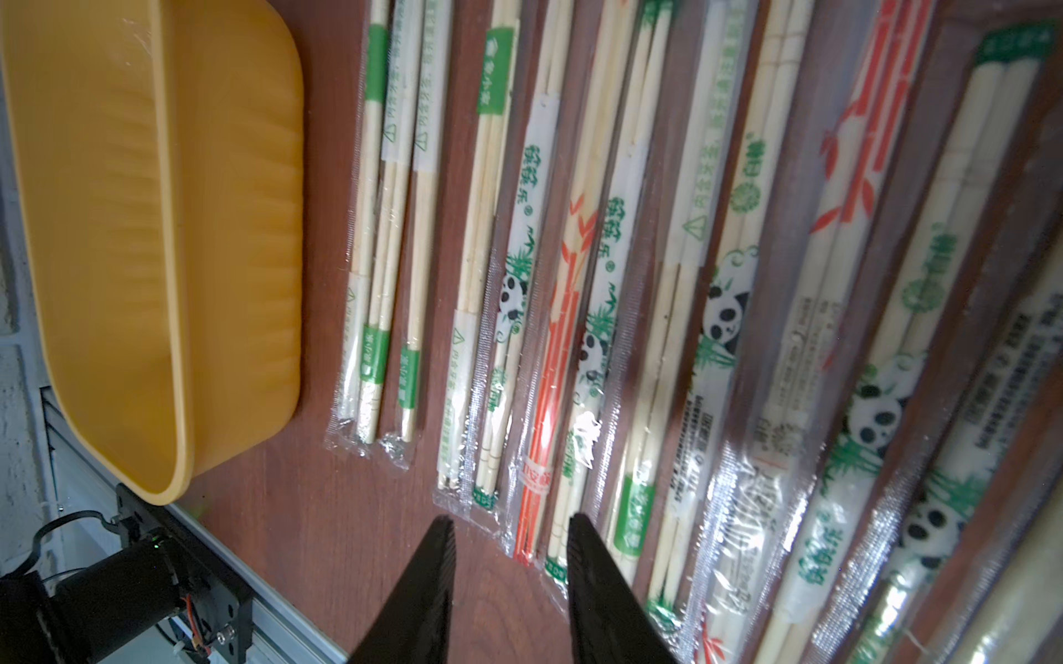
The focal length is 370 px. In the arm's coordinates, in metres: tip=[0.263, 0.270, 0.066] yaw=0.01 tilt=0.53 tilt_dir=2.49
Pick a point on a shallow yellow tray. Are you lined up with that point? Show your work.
Shallow yellow tray: pixel (153, 395)
Going straight down, the gripper lands at: (579, 454)
Gap right in the picture ~ -0.281 m
Gap up in the picture ~ -0.011 m (as if seen from straight overhead; perspective puts the point's pixel above the landing spot)
Picture right, in the arm's axes = (cos(yaw), sin(yaw)) = (cos(0.01), sin(0.01)) = (1.000, 0.010)
Picture up, in the arm's axes = (-sin(yaw), cos(yaw)) = (-0.010, 1.000)
Move = gap right * picture right + gap up * picture up = -0.281 * (1.000, 0.010) + (-0.011) * (-0.010, 1.000) = (-0.281, -0.014) m
Goal = tip + move = (0.263, 0.270) + (-0.281, -0.014) = (-0.018, 0.256) m
Length of the move = sqrt((-0.281)**2 + (-0.014)**2) = 0.281 m
Lined up (within 0.02 m)? 0.281 >= 0.02, so no
